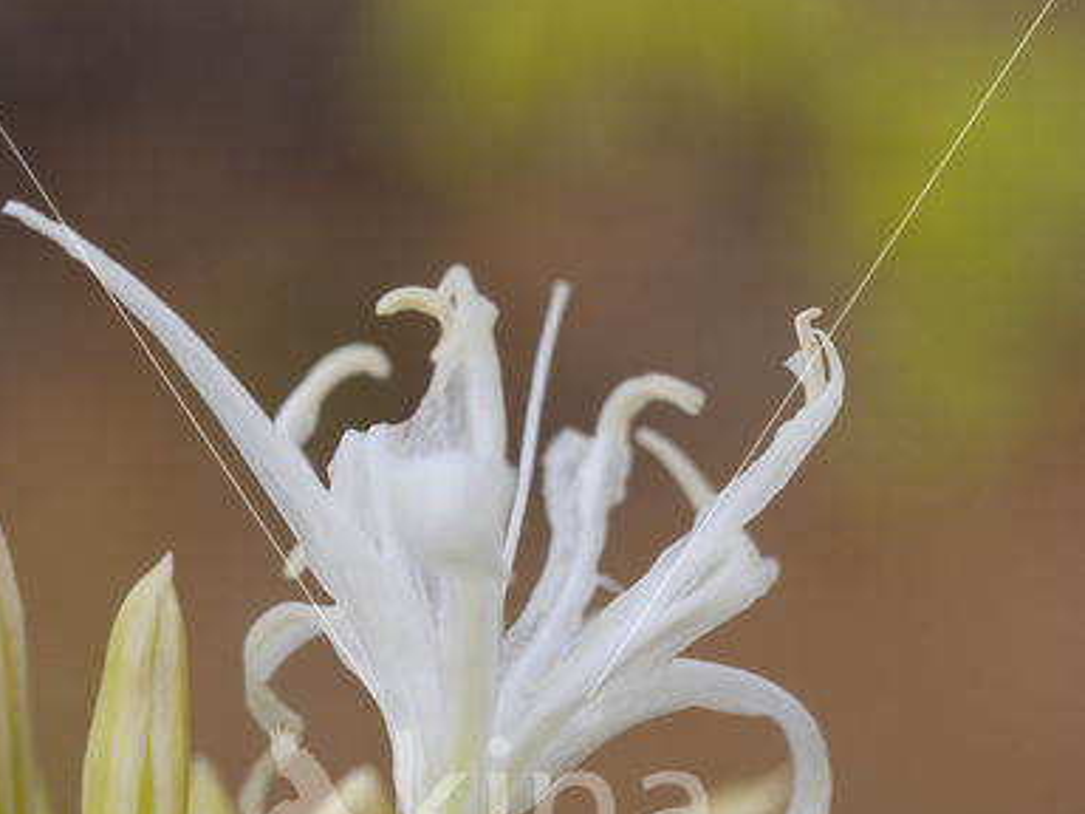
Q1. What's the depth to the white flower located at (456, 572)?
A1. 36.1 centimeters

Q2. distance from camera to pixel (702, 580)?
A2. 38.9 centimeters

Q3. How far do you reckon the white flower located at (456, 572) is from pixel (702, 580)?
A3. 3.8 centimeters

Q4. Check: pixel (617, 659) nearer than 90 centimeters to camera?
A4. yep

